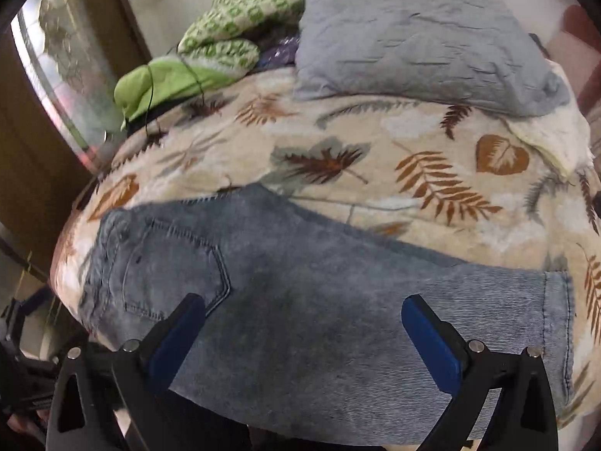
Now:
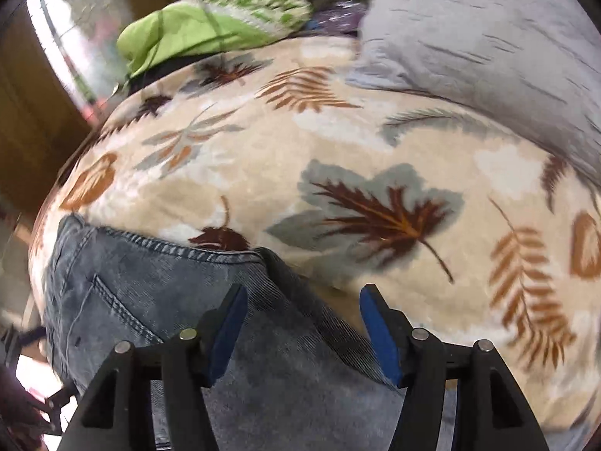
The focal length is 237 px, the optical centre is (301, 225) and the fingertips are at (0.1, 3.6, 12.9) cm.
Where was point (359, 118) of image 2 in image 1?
[301, 119]
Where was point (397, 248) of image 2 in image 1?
[329, 175]
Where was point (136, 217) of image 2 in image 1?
[170, 196]
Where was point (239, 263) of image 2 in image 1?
[243, 190]
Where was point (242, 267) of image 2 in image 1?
[245, 191]
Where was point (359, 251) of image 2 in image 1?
[307, 180]
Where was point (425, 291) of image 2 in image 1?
[348, 188]
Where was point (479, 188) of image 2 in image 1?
[384, 138]
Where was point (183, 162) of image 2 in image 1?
[195, 164]
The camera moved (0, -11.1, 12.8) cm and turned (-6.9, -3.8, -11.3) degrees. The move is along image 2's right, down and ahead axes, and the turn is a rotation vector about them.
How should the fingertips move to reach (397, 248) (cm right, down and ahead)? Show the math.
Match in image 1: (329, 175)
Lens distortion: small
With the camera's turn undone = (329, 175) rotated by (6.9, 3.8, 11.3) degrees = (359, 152)
Shift in y = 152 - 248 = -96 px
Pixels from centre = 152 - 225 = -73 px
Depth = (focal length · move down - pixels from centre · move ahead) / shift = (237 · (-11.1) - (-73) · 12.8) / (-96) = (-2630.7 - (-934.4)) / (-96) = -1696.3 / (-96) = 17.7 cm
Right of the camera ≈ 7.6 cm
Down from the camera ≈ 1.9 cm
From the fingertips = (right, down, depth) - fingertips = (7.6, 1.9, 17.7) - (0.1, 3.6, 12.9) = (7.5, -1.7, 4.8) cm
Between the fingers? no
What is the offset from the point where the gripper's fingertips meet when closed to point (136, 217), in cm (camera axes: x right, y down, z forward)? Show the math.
Match in image 1: (170, 196)
Lens distortion: too large to triangulate
Depth ≈ 19.5 cm
Right of the camera ≈ -16.4 cm
Down from the camera ≈ -0.7 cm
From the fingertips = (right, down, depth) - fingertips = (-16.4, -0.7, 19.5) - (0.1, 3.6, 12.9) = (-16.5, -4.3, 6.6) cm
Between the fingers? no
